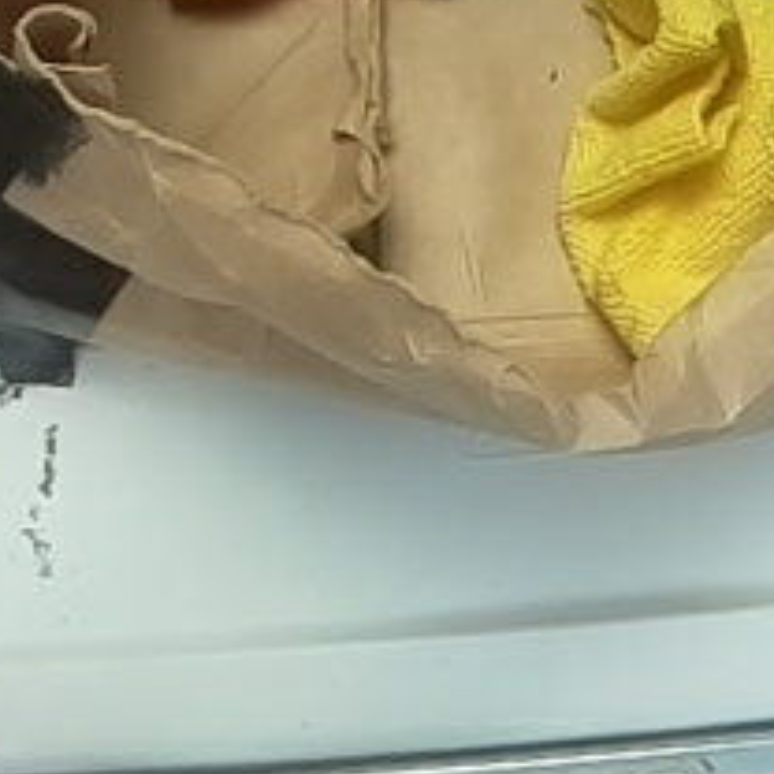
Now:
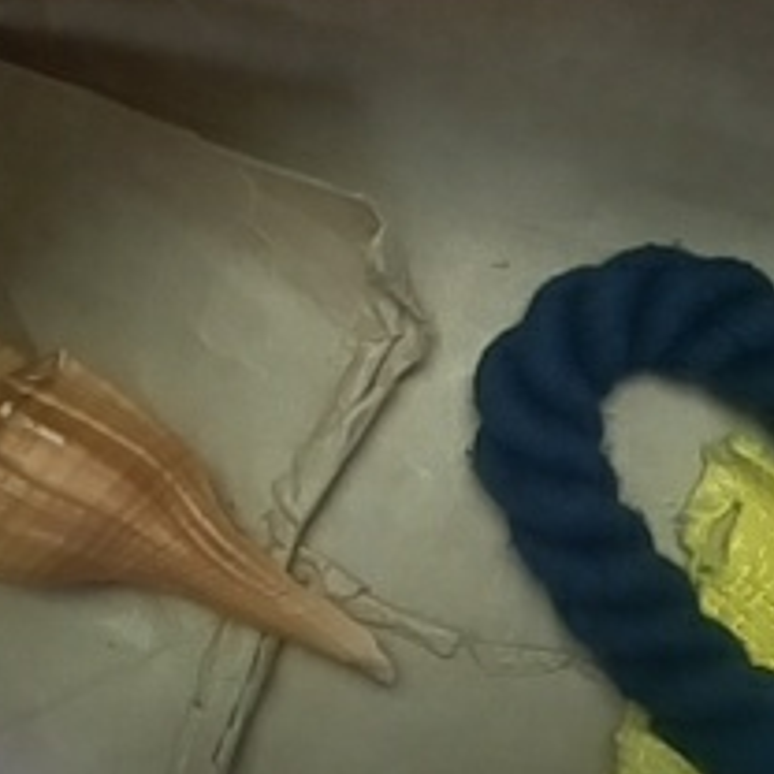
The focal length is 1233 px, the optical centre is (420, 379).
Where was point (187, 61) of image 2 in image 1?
out of view
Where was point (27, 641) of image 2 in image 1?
[236, 45]
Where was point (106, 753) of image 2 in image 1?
[304, 85]
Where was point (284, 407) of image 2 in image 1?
out of view
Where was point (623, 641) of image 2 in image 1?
out of view
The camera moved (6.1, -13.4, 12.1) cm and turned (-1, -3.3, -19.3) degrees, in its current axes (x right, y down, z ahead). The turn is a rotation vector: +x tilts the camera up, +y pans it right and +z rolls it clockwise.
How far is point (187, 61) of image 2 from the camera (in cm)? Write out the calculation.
In image 1: out of view, so can't triangulate
Estimated depth ≈ 18.7 cm
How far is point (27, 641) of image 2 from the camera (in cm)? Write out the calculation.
In image 1: (236, 45)
Lens distortion: small
Without the rotation = (236, 45) rotated by (1, 3.3, 19.3) degrees = (430, -7)
Disparity in y = -7 - 641 = -648 px
Pixels from centre = -7 - 379 = -386 px
Depth = (focal length · move down - pixels from centre · move ahead) / disparity = (1233 · (-13.4) - (-386) · 12.1) / (-648) = (-16522.2 - (-4670.6)) / (-648) = -11851.6 / (-648) = 18.3 cm
